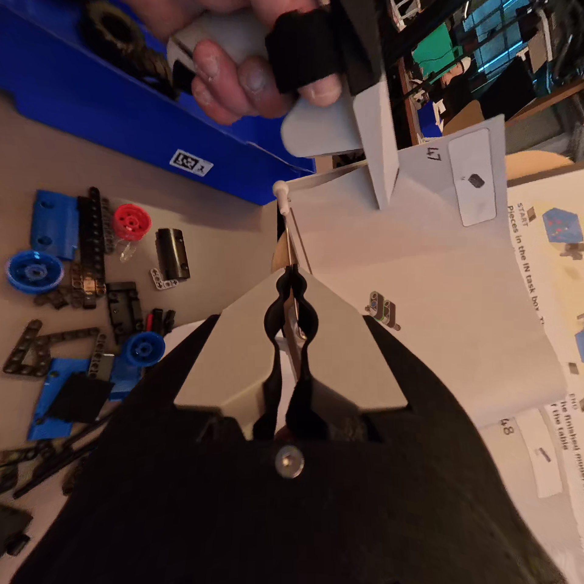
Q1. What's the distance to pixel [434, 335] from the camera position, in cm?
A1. 15.0 cm

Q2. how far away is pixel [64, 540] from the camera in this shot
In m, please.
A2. 0.042 m

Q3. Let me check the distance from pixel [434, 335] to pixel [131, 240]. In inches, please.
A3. 11.0 in

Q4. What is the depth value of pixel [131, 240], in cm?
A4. 24.8 cm

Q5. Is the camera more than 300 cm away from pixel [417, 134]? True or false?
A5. False

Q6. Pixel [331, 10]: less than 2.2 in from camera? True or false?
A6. False

